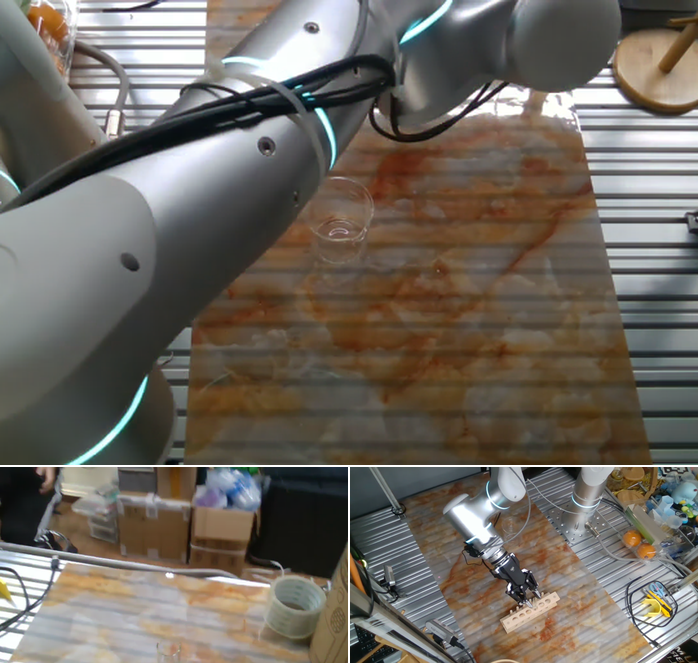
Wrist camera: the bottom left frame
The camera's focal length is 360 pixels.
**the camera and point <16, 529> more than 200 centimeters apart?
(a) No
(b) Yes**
a

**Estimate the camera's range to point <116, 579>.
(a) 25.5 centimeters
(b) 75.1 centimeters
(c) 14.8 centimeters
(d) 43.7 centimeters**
b

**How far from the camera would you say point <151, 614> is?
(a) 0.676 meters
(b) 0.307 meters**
a

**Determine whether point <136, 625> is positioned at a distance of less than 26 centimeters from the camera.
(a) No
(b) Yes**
a

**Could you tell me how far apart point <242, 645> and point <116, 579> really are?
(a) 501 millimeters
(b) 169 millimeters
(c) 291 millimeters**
c

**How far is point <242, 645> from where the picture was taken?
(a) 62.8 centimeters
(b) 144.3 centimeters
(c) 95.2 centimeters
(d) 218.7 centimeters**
a

